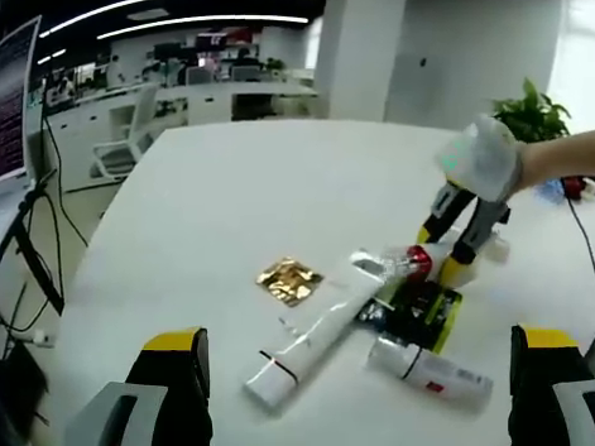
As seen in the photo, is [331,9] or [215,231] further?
[331,9]

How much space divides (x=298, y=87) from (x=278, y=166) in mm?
2225

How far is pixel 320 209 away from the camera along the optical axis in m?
0.465

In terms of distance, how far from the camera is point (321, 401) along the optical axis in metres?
0.195

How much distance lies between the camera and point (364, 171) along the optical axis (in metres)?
0.626

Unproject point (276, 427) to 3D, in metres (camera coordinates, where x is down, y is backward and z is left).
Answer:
(0.167, -0.173, 0.028)

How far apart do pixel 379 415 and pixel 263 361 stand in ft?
0.360

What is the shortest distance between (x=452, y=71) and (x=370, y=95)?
99.1 centimetres

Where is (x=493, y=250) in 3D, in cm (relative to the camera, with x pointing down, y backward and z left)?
(4.8, -34.4, -31.1)

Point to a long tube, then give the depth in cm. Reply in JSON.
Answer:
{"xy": [313, 341], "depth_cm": 22.0}

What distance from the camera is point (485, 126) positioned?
176mm

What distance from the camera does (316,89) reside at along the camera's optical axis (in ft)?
9.115

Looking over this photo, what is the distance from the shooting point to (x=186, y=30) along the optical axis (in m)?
4.347

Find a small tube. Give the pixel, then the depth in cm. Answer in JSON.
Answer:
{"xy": [427, 370], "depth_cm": 18.6}

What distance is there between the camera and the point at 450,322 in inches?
10.06

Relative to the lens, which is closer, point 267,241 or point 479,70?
point 267,241

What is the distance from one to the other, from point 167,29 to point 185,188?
20.153 feet

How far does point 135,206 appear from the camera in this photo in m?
0.453

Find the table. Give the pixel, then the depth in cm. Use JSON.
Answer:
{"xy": [250, 183], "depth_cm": 54.1}

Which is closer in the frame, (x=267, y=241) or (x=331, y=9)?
(x=267, y=241)
